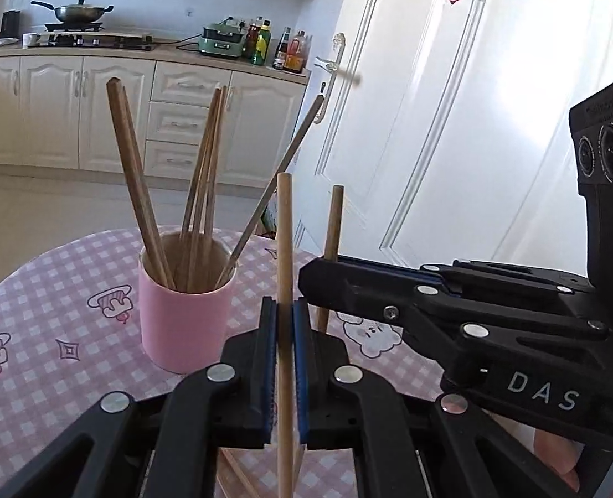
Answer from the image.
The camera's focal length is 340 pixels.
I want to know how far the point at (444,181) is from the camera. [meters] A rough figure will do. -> Looks like 0.53 m.
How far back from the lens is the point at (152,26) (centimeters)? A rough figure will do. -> It's 164 cm away.
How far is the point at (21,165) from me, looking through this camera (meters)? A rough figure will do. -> The point at (21,165) sits about 1.45 m away.
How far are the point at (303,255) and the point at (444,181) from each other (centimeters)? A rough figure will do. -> Straight line: 27 cm.
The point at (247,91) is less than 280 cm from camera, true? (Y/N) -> Y
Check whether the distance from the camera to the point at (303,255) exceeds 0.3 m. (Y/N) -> Y
